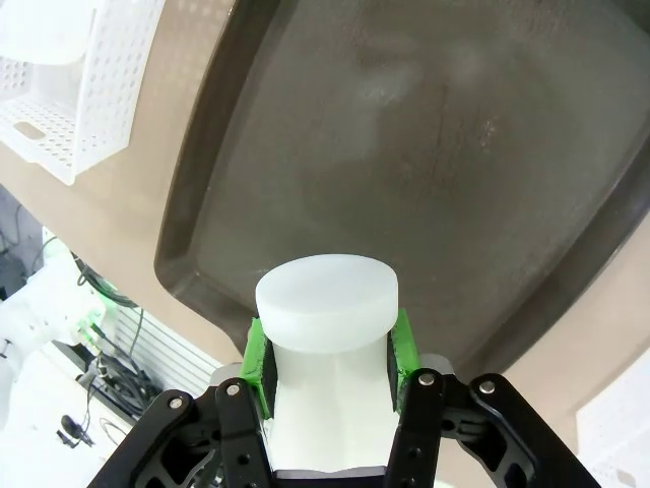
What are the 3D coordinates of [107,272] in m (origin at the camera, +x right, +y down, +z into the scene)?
(-0.249, 0.022, 0.367)

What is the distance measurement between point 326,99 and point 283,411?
18.2 cm

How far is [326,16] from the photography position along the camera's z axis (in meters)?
0.19

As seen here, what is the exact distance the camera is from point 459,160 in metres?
0.21

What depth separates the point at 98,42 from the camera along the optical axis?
0.571 feet

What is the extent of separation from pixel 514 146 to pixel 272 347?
18.1 centimetres

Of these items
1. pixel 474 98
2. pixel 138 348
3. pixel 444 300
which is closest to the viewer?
pixel 474 98

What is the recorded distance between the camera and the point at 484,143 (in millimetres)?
204

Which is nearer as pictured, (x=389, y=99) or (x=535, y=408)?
(x=389, y=99)

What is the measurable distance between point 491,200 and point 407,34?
0.12 meters

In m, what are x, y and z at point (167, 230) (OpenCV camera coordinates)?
(-0.128, -0.019, 0.277)

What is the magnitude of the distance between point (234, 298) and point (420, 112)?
22.0 centimetres

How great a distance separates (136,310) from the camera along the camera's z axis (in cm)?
58.9

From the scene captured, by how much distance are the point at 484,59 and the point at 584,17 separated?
7.6 centimetres

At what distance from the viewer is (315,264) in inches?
5.78

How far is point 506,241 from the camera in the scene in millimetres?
227

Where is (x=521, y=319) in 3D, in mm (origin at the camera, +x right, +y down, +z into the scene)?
(144, 49, 243)

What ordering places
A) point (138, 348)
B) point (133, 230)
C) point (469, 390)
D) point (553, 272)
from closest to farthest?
1. point (469, 390)
2. point (553, 272)
3. point (133, 230)
4. point (138, 348)

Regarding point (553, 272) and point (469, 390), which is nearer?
point (469, 390)

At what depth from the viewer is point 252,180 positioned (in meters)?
0.26

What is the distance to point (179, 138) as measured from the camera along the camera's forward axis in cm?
26.6

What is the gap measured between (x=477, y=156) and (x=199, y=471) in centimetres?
21.7

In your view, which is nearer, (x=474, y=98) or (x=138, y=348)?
(x=474, y=98)
